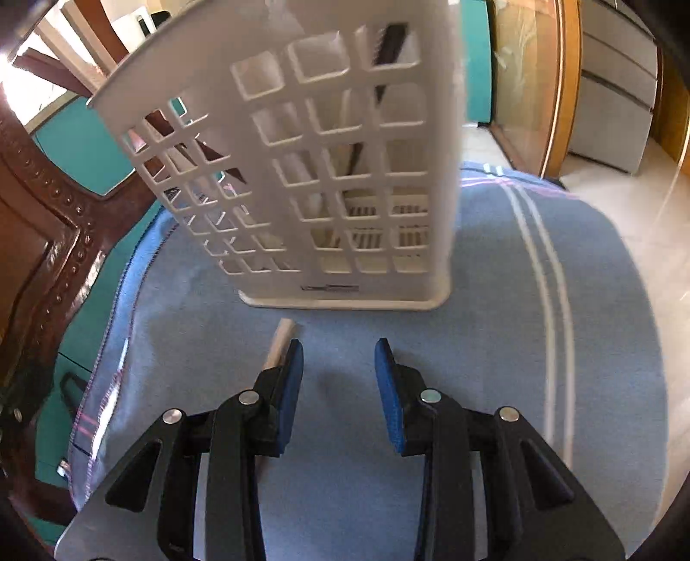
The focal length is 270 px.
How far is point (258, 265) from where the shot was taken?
13.6cm

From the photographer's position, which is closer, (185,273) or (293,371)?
(293,371)

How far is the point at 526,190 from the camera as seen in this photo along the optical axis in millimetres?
164

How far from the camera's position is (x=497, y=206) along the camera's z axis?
160 mm

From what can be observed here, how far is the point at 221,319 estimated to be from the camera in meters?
0.164

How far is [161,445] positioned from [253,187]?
9.1 cm

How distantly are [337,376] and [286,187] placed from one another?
0.300 feet

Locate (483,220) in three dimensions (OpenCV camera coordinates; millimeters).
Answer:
(96, -40, 158)

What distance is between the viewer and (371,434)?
0.106m

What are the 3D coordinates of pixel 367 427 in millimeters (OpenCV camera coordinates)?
(12, 68, 109)

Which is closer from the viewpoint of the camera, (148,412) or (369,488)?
(369,488)

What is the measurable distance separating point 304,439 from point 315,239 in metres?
0.095

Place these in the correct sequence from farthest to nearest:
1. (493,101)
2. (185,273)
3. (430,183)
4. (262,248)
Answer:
(493,101) > (185,273) > (262,248) > (430,183)

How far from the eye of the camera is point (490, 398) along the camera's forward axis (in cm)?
10.0

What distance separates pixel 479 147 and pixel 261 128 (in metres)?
1.252

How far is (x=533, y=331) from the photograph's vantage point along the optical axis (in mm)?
109

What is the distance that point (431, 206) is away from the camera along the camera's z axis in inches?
3.42
